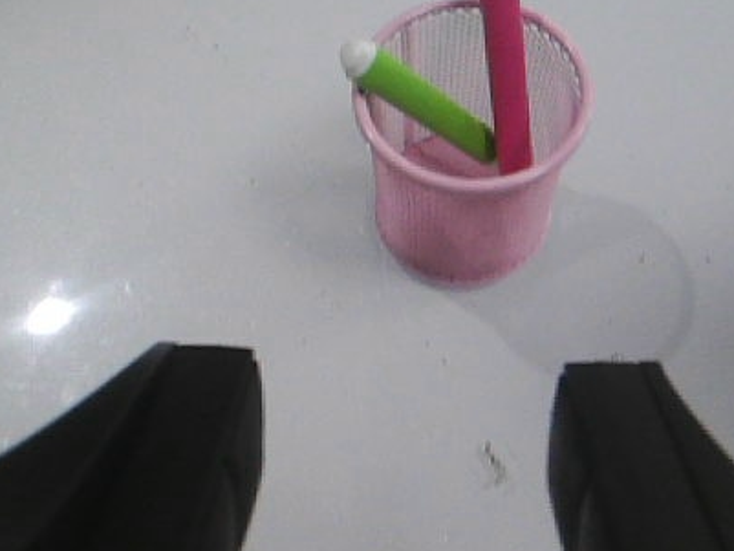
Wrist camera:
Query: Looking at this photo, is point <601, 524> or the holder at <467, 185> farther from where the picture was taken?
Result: holder at <467, 185>
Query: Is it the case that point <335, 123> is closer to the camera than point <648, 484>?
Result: no
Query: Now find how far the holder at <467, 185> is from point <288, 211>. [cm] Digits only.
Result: 13.3
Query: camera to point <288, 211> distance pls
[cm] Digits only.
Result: 42.4
